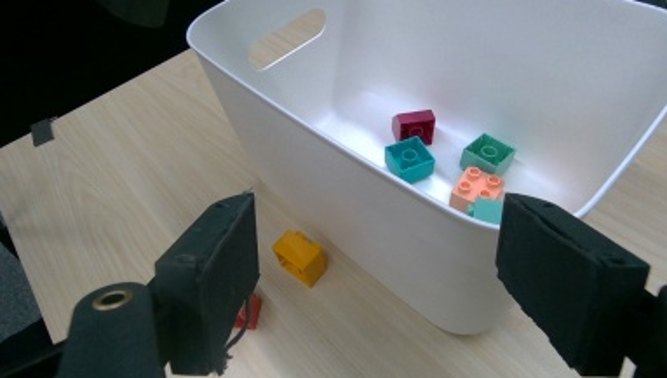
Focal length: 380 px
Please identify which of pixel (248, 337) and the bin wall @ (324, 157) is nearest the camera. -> The bin wall @ (324, 157)
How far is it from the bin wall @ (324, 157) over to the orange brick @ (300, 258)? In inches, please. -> 4.1 in
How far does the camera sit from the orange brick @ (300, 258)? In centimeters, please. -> 26.6 cm
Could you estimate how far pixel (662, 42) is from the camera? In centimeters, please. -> 19.7 cm
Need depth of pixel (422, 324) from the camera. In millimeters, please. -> 256 mm
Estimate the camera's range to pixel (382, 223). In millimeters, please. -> 191 mm
